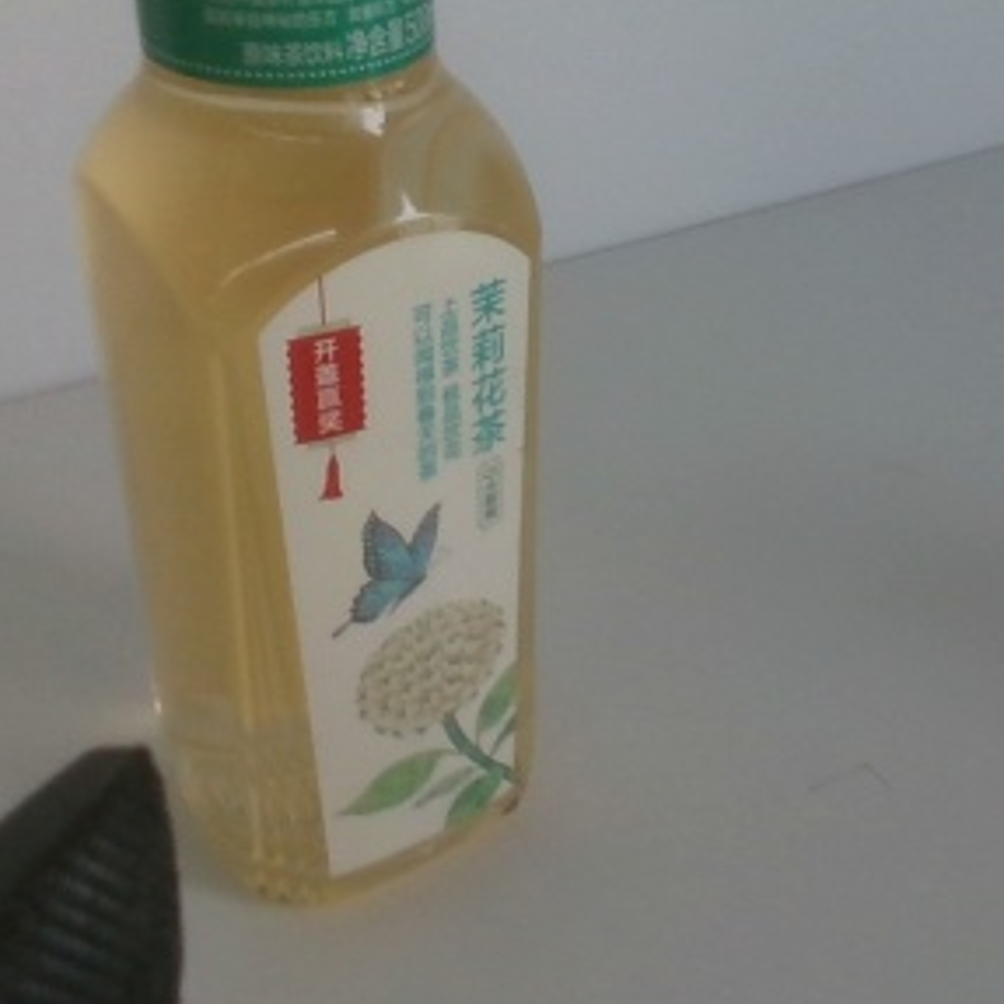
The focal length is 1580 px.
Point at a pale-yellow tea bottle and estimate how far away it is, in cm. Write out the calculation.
Pixel: (313, 232)
Edge pixels: (105, 372), (537, 306)
Size in pixels = sqrt((537 - 105)^2 + (372 - 306)^2) = 437 px
Actual size ≈ 6.2 cm
Distance = focal length * actual size / size in pixels = 1580 * 6.2 / 437 = 22.4 cm
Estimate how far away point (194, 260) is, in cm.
20.6
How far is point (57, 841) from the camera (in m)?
0.10
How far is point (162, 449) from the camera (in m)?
0.23
